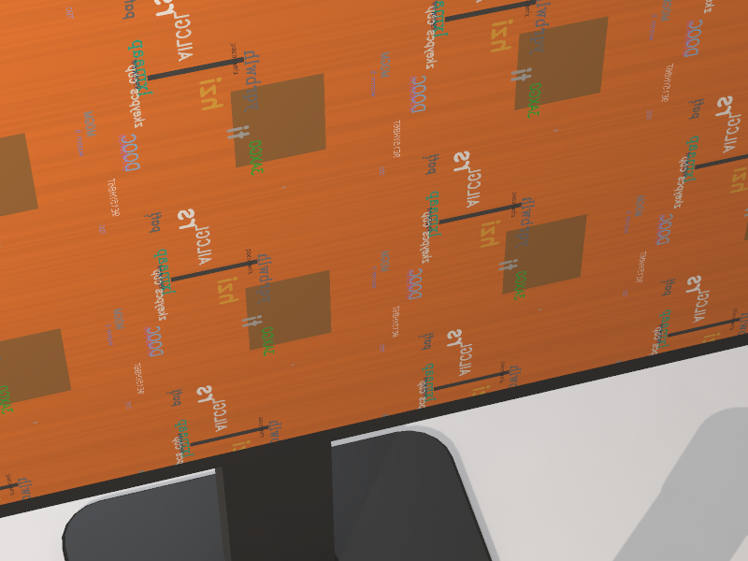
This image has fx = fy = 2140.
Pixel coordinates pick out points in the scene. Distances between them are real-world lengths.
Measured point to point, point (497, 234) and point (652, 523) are 28.3cm apart.
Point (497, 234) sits 95.2cm from the camera.
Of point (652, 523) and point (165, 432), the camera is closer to point (165, 432).
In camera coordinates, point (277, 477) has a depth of 106.2cm.
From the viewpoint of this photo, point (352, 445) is 119.2cm away.
